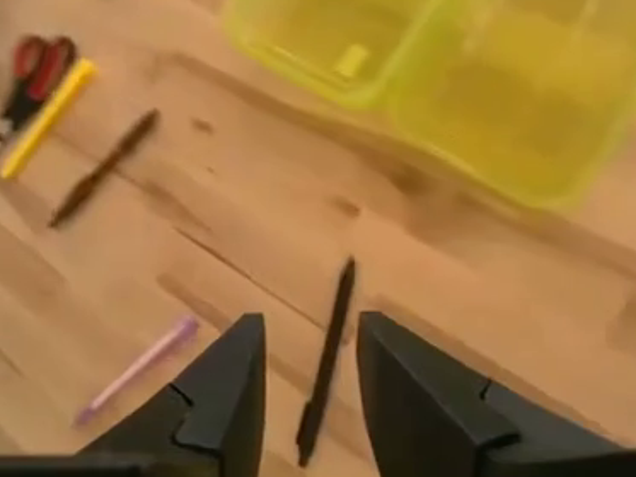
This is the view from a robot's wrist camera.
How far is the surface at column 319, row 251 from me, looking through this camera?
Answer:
Around 403 mm.
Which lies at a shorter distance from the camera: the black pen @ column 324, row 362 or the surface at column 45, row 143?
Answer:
It looks like the black pen @ column 324, row 362 is nearer.
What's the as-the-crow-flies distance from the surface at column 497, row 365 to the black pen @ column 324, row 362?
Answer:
Straight line: 110 mm.
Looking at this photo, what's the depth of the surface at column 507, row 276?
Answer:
Approximately 365 mm.
